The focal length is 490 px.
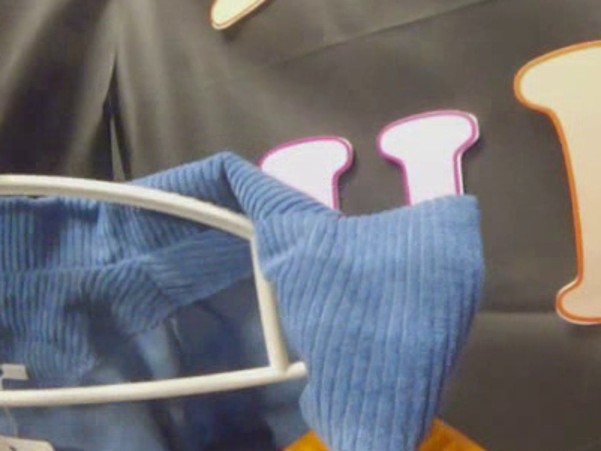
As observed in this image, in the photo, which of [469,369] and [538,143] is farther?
[469,369]

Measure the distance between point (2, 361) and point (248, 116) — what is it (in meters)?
0.589

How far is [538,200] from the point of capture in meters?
0.428

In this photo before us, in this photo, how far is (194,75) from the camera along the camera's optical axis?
0.770 metres

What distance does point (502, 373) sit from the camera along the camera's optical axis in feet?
1.491

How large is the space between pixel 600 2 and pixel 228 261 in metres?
0.439

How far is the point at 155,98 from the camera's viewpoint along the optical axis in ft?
2.730

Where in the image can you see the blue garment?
[372,318]

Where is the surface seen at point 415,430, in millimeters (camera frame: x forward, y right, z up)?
(104, 26, -57)

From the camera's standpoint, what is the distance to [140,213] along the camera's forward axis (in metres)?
0.168

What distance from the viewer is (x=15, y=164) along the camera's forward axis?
72.6cm

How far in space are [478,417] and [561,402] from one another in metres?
0.097

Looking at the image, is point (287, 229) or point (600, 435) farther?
point (600, 435)

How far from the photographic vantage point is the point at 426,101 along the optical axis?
50.2cm

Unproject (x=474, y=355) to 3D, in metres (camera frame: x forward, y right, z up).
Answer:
(0.475, 0.182, -0.162)

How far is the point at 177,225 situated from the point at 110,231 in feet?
0.087

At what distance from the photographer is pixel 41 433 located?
0.515ft

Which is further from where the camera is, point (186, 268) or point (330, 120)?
point (330, 120)

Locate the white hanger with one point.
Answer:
(45, 189)
